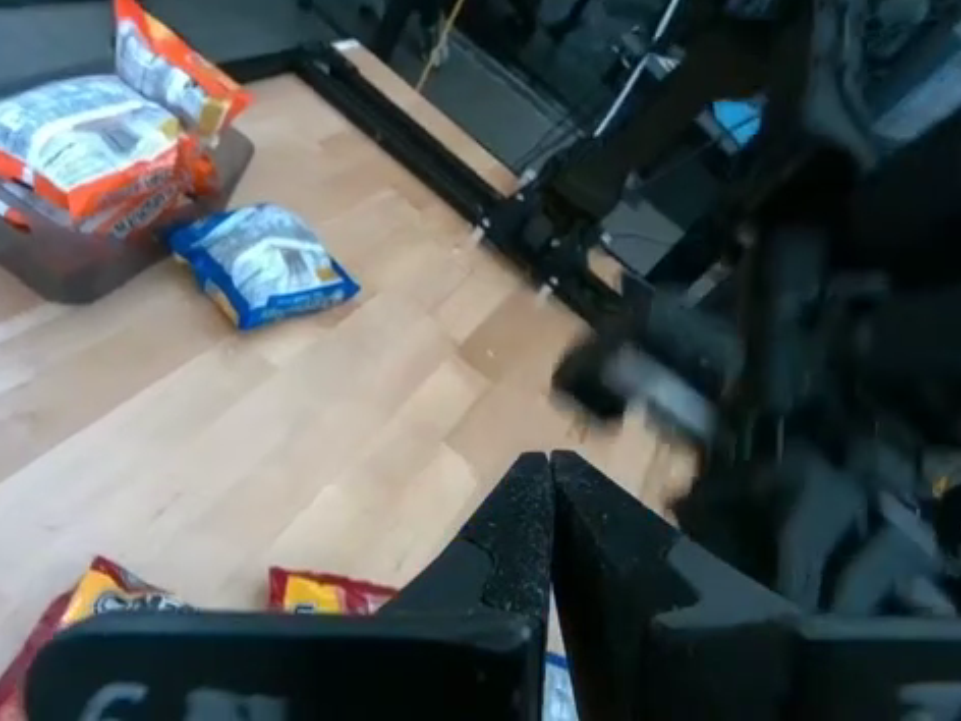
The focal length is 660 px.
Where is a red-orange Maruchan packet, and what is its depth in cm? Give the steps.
Position in the image: (161, 68)
Edges: (141, 93), (186, 43)
Span in pixels = sqrt((186 - 141)^2 + (93 - 43)^2) = 67 px
Actual span ≈ 5.1 cm
Depth = focal length * actual span / span in pixels = 660 * 5.1 / 67 = 50.2 cm
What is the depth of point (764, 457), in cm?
20.6
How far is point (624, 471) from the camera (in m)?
0.684
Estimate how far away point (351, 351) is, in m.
0.586
